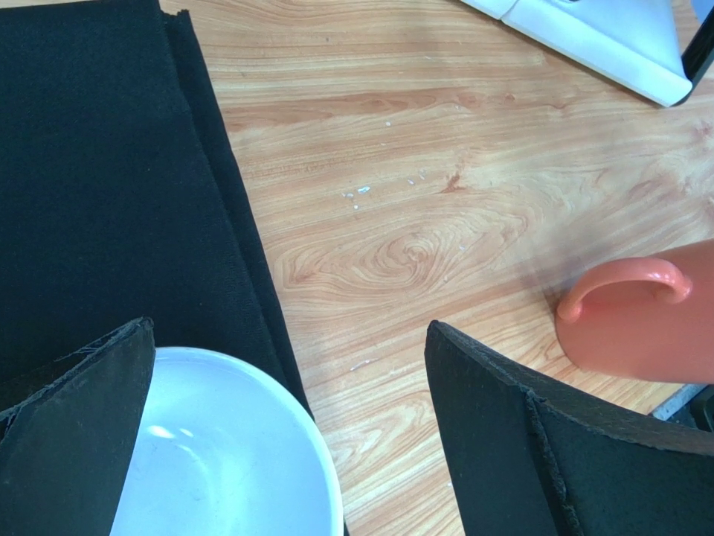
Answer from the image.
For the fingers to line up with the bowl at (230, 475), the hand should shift 0.9 inches to the left.
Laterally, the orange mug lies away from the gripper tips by 8.0 inches to the right.
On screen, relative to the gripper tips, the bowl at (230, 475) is lower.
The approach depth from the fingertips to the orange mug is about 2.9 inches.
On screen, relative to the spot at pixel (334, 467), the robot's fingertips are higher.
